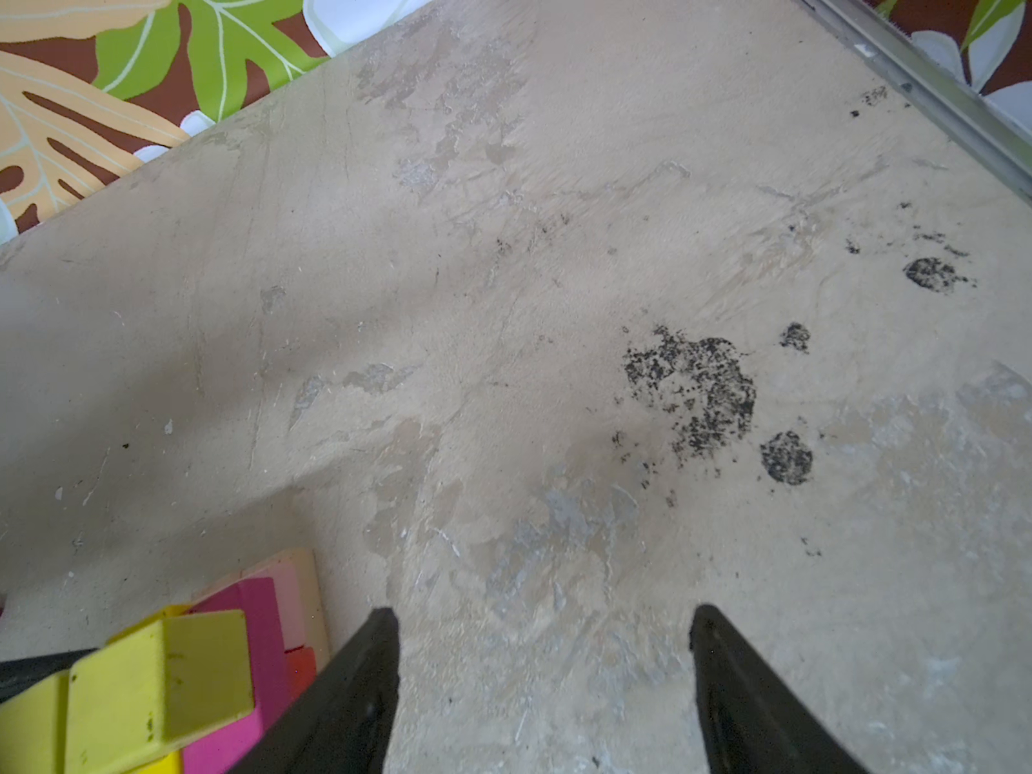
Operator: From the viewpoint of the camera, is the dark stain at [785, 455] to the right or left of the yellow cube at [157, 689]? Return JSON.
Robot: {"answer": "right"}
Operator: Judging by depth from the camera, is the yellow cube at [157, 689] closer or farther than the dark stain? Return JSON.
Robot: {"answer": "closer"}
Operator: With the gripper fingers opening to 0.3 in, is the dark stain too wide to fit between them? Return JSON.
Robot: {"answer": true}
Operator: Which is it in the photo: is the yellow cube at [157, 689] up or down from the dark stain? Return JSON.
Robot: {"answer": "down"}
